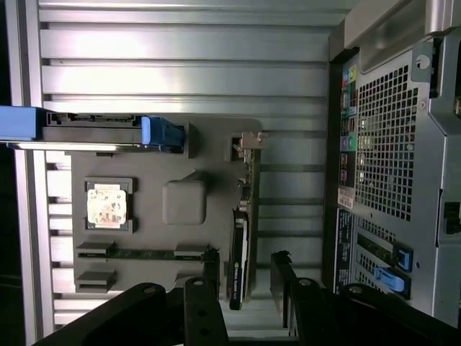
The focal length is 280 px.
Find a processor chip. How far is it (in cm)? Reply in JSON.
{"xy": [106, 201], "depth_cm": 31.3}
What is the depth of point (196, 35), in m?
0.317
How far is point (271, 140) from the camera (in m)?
0.328
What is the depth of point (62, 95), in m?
0.324
